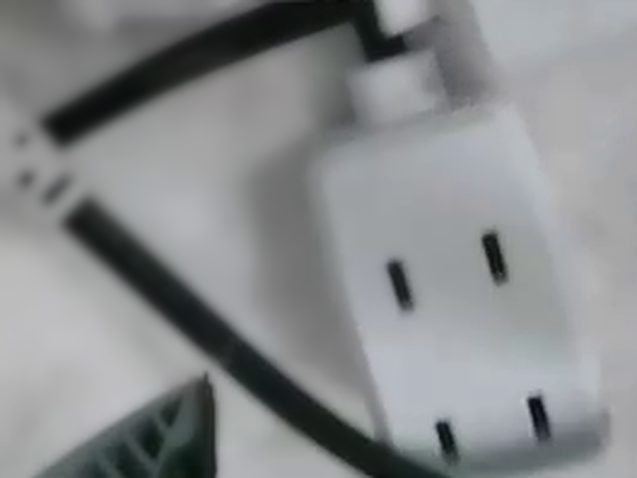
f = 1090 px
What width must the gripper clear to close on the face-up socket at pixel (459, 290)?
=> 25 millimeters.
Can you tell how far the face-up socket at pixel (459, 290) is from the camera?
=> 126 millimeters.
